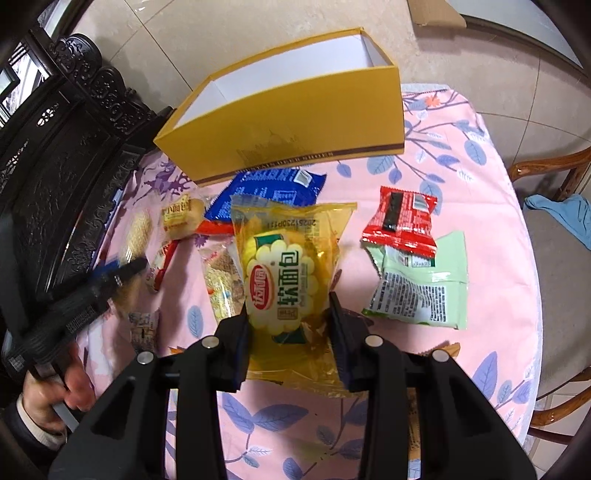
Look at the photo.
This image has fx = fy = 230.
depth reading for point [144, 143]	0.434 m
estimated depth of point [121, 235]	0.401 m
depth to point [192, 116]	0.329 m
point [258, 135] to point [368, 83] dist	0.139 m
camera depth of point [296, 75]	0.351 m
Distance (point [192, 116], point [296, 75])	0.209 m
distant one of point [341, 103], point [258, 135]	point [258, 135]
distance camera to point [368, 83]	0.168 m
